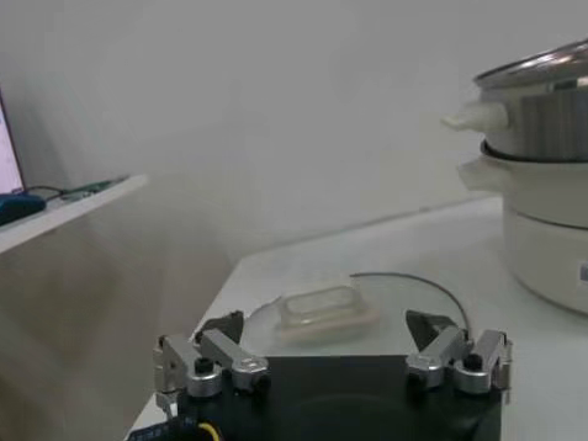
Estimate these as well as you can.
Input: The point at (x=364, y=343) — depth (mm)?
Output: 418 mm
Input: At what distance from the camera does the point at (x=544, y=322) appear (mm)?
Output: 363 mm
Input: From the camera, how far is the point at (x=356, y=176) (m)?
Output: 0.740 m
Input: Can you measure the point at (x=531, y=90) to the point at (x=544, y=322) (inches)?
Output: 8.1 in
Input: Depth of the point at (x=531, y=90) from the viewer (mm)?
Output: 313 mm
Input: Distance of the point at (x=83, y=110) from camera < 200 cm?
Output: yep
